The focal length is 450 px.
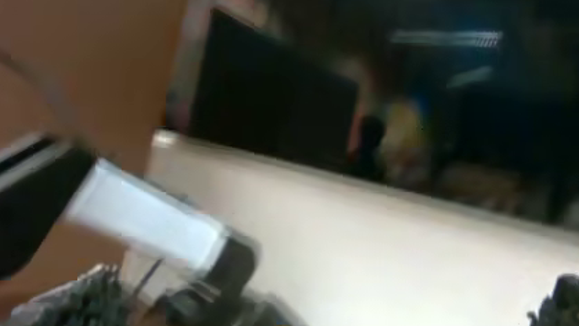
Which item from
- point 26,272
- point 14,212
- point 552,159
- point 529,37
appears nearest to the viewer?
point 14,212

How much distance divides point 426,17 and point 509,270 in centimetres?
65.0

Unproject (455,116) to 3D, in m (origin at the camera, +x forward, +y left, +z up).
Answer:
(0.941, -0.362, 0.101)

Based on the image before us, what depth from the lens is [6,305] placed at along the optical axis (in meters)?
0.914

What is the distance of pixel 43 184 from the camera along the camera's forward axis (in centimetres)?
38.2

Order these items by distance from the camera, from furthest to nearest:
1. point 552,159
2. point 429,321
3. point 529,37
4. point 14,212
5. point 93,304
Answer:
point 529,37
point 552,159
point 429,321
point 14,212
point 93,304

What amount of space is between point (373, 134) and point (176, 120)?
0.477 metres

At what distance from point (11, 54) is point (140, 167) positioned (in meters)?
0.341

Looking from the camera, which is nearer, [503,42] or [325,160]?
[503,42]

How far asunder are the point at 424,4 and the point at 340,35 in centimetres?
24.1

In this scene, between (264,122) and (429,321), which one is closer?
(429,321)

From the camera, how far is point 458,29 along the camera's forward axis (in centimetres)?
97.5

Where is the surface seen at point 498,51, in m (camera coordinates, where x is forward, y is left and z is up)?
(0.907, -0.449, 0.239)

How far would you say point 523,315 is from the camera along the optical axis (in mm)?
609

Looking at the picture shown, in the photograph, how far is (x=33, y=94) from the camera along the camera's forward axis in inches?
36.34

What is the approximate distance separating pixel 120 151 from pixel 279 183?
15.01 inches

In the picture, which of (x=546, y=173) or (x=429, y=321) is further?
(x=546, y=173)

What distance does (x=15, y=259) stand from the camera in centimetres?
37.9

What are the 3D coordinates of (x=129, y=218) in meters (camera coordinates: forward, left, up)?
(0.447, 0.149, -0.052)

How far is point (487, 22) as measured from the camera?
0.936 m

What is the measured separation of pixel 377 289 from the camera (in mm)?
755

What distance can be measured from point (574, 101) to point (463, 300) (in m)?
0.447

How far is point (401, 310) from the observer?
28.50 inches
